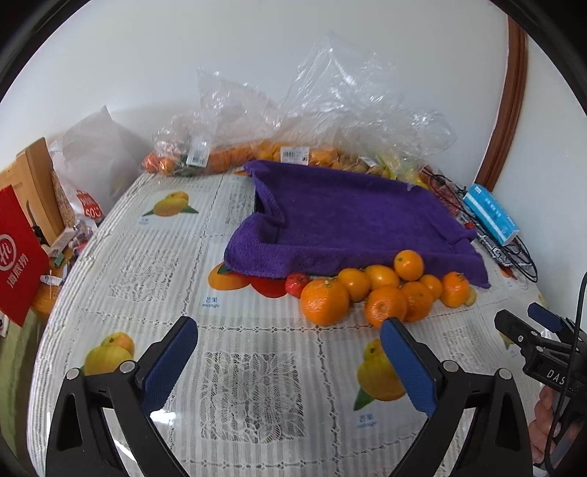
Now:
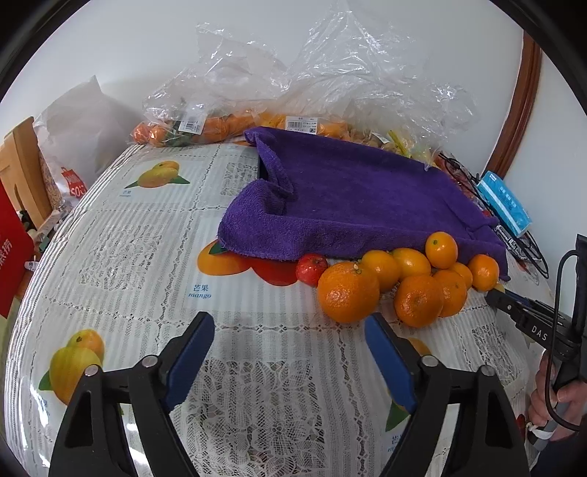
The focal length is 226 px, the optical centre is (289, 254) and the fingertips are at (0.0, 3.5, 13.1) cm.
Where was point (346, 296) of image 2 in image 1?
[319, 304]
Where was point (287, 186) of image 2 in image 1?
[279, 216]
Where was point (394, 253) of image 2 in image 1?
[366, 270]
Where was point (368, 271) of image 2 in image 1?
[337, 285]
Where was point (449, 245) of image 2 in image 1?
[414, 261]
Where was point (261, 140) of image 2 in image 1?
[257, 177]
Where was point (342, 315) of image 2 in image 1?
[318, 319]
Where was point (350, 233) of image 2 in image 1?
[327, 256]
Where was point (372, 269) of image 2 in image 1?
[345, 283]
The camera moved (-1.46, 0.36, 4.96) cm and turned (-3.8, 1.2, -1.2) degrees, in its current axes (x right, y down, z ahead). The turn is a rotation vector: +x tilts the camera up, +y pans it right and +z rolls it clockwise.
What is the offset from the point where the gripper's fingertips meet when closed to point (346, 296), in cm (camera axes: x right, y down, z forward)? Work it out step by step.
Match in image 1: (319, 304)
Lens distortion: small
With the camera's turn undone = (319, 304) rotated by (3.8, -1.2, 1.2) degrees = (313, 289)
Disparity in x = 313 − 346 = -33 px
Pixels from centre = 313 − 289 = 24 px
Depth = (focal length × move right − pixels from centre × move ahead) / disparity = (226 × (-1.46) − 24 × 4.96) / (-33) = (-329.96 − 119.04) / (-33) = -449 / (-33) = 13.6 cm
Right of the camera = (x − centre x) × depth / focal length = (346 − 289) × 13.6 / 226 = 3.4 cm
Down from the camera = (y − centre y) × depth / focal length = (296 − 254) × 13.6 / 226 = 2.5 cm
Offset = (right, down, depth) − fingertips = (3.4, 2.5, 13.6) − (0.0, 3.5, 13.1) = (3.4, -1.0, 0.5) cm
Between the fingers? maybe
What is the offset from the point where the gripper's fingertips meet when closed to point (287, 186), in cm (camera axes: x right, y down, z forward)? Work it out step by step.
Match in image 1: (279, 216)
Lens distortion: too large to triangulate
Depth by eye ≈ 22.0 cm
Right of the camera ≈ -0.3 cm
Down from the camera ≈ -6.9 cm
Offset = (right, down, depth) − fingertips = (-0.3, -6.9, 22.0) − (0.0, 3.5, 13.1) = (-0.3, -10.4, 8.9) cm
Between the fingers? no
